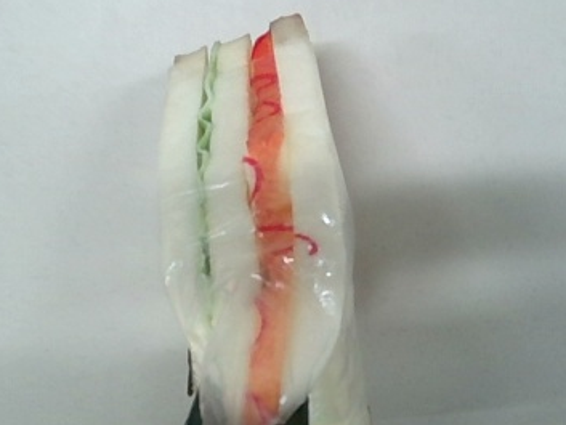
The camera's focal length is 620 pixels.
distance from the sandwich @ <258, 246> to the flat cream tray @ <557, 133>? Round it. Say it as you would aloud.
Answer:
six inches
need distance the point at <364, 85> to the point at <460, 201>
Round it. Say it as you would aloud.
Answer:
two inches
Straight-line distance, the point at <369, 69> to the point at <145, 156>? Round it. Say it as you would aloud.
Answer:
four inches
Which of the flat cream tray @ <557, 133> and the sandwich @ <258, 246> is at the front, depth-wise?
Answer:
the sandwich
